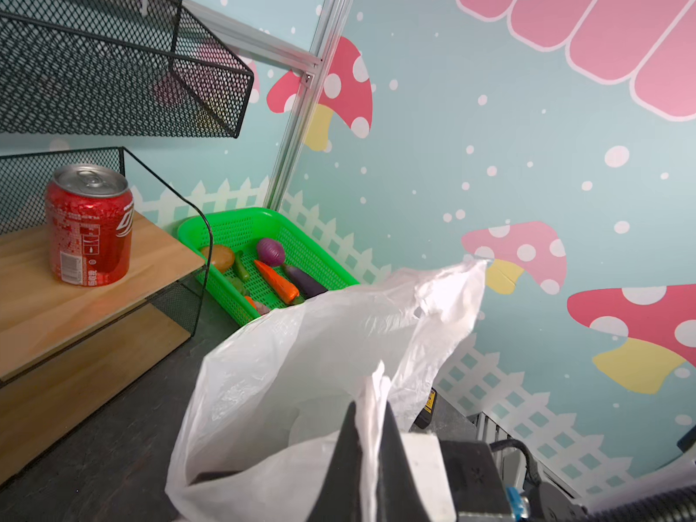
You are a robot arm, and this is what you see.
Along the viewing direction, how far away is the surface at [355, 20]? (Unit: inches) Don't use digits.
Twenty-three inches.
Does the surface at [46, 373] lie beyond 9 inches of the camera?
Yes.
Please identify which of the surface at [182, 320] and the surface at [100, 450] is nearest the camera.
The surface at [100, 450].
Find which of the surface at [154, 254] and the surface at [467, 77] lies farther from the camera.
The surface at [467, 77].
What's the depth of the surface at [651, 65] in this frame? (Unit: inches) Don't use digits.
Fifteen inches.
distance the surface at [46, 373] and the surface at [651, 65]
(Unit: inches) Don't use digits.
Thirty-six inches.
